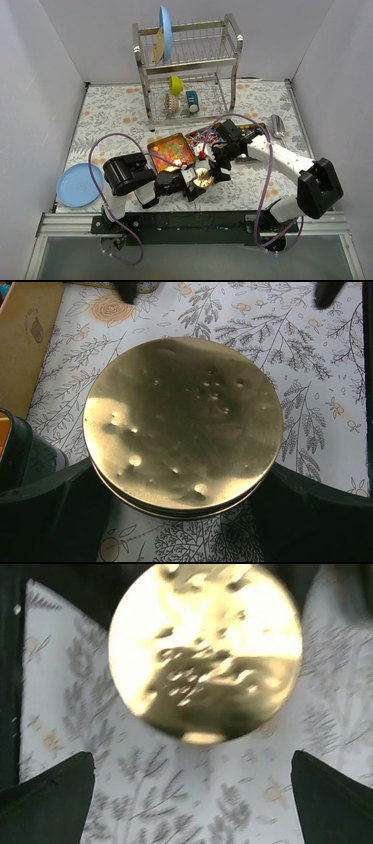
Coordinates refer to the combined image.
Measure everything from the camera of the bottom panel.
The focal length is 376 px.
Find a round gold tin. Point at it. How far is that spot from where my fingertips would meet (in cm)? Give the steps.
Where the fingertips would meet: pixel (192, 760), depth ≈ 14.9 cm
Round gold tin: pixel (205, 641), depth ≈ 15.5 cm
Forward = object depth − fingertip depth = 15.5 − 14.9 = 0.6 cm
Right of the fingertips ≈ 0.5 cm
Down from the fingertips ≈ -4.8 cm
Total distance = √(forward² + right² + down²) = √(0.6² + 0.5² + (-4.8)²) = 4.9 cm
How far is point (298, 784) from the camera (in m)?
0.140
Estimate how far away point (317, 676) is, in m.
0.218
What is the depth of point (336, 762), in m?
0.226
